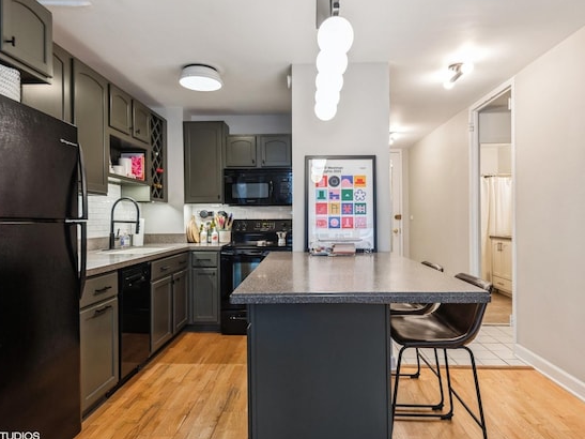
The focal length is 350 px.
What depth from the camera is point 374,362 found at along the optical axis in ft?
4.40

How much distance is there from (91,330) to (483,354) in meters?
2.97

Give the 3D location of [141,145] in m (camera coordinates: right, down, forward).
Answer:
(-1.42, -0.70, 3.30)

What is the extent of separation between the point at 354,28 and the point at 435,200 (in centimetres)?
330

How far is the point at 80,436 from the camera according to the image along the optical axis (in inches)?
74.0

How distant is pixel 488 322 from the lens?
3.81m

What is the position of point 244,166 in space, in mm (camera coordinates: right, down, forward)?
(-532, -587, 3877)

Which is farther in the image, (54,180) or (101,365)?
(101,365)

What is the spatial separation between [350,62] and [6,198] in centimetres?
238

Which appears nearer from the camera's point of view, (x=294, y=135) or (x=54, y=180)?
(x=54, y=180)

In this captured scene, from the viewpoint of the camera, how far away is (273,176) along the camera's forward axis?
384 centimetres

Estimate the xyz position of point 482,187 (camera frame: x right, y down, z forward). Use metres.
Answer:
(2.82, -0.47, 5.17)

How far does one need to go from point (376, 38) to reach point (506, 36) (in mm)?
867

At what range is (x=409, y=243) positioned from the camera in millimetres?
6407

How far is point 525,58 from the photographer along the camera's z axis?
2.65 m

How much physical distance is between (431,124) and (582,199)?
2.78m

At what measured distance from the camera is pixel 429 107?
3.97 m

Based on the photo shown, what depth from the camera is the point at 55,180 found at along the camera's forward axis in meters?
1.66

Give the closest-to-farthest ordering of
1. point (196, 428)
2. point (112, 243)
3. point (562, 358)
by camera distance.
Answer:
1. point (196, 428)
2. point (562, 358)
3. point (112, 243)

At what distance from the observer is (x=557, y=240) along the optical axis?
245 cm

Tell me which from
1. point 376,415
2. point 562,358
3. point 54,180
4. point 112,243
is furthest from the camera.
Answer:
point 112,243

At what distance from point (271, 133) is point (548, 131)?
270 centimetres
